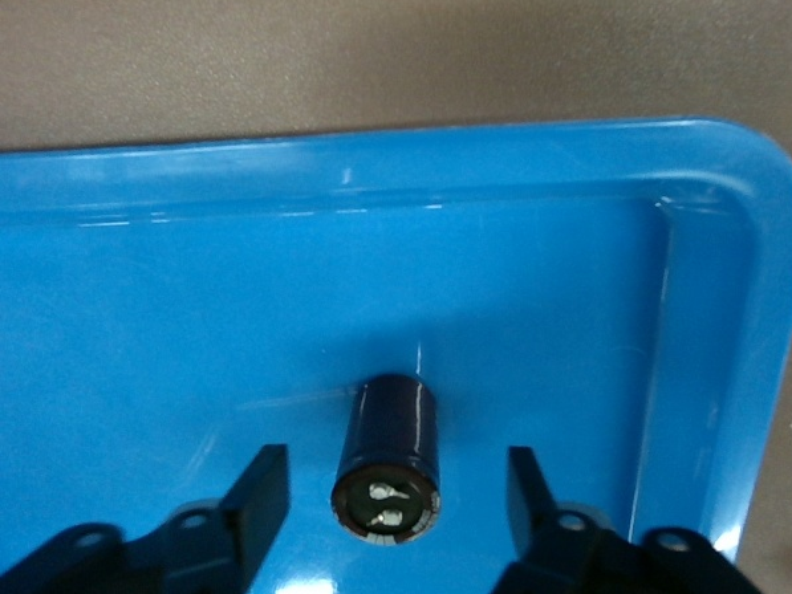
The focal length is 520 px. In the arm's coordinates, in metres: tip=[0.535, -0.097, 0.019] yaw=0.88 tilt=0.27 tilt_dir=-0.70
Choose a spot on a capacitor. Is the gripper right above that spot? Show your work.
Capacitor: pixel (388, 459)
Spot straight below the gripper: (396, 486)
Gap right in the picture ≈ 0.000 m
Gap up in the picture ≈ 0.028 m
Picture right, in the arm's axes = (cos(yaw), sin(yaw)) = (cos(0.88), sin(0.88)) = (0.637, 0.771)
Picture up, in the arm's axes = (-sin(yaw), cos(yaw)) = (-0.771, 0.637)
Move = gap right × picture right + gap up × picture up = 0.000 × (0.637, 0.771) + 0.028 × (-0.771, 0.637) = (-0.022, 0.018) m
New position = tip + move = (0.535, -0.097) + (-0.022, 0.018) = (0.513, -0.079) m
Distance to move = √((-0.022)² + 0.018²) = 0.028 m
Lined up (within 0.02 m)? 0.028 ≥ 0.02, so no
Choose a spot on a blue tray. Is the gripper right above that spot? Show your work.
Blue tray: pixel (200, 300)
Spot straight below the gripper: (396, 486)
Gap right in the picture ≈ -0.060 m
Gap up in the picture ≈ 0.058 m
Picture right, in the arm's axes = (cos(yaw), sin(yaw)) = (cos(0.88), sin(0.88)) = (0.637, 0.771)
Picture up, in the arm's axes = (-sin(yaw), cos(yaw)) = (-0.771, 0.637)
Move = gap right × picture right + gap up × picture up = -0.060 × (0.637, 0.771) + 0.058 × (-0.771, 0.637) = (-0.083, -0.009) m
New position = tip + move = (0.535, -0.097) + (-0.083, -0.009) = (0.452, -0.106) m
Distance to move = √((-0.083)² + (-0.009)²) = 0.083 m
Lined up (within 0.02 m)? 0.083 ≥ 0.02, so no
